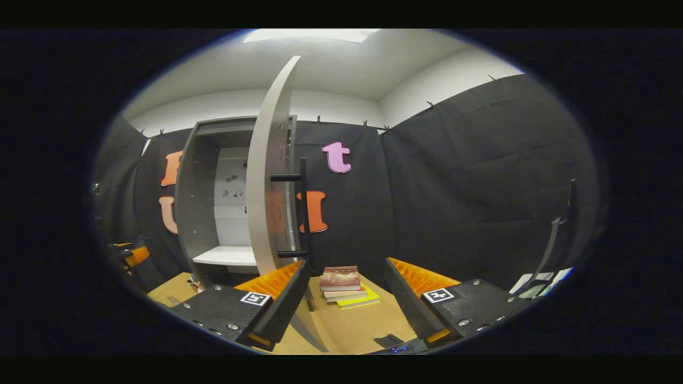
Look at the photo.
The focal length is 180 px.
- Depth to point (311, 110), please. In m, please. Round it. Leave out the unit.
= 1.9
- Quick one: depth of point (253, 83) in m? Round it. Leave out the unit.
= 1.5
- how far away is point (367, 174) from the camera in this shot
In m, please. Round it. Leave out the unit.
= 1.2
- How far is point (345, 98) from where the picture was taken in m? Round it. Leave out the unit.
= 2.1
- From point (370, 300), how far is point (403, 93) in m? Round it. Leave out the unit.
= 2.5
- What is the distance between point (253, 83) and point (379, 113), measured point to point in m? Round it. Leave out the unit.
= 1.9
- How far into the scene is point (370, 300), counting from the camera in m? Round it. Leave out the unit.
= 0.5
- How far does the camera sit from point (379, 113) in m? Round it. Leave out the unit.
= 2.3
